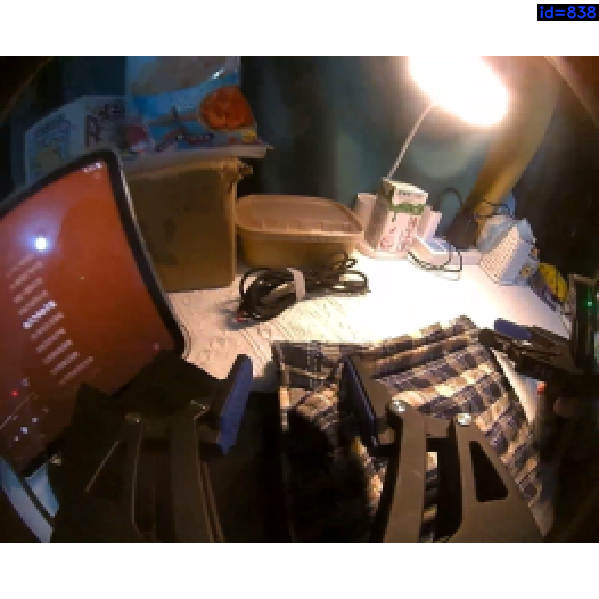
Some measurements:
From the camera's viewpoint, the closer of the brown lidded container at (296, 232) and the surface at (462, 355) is the surface at (462, 355).
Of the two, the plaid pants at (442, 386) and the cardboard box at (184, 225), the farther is the cardboard box.
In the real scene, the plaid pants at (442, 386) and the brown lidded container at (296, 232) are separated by 201 mm, point to point.
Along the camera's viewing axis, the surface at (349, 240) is 253 mm out.
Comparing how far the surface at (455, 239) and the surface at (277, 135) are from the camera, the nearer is the surface at (277, 135).
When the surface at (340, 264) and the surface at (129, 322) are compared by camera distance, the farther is the surface at (340, 264).
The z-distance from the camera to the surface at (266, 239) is 237 mm.
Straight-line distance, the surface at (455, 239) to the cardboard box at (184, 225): 447 mm.
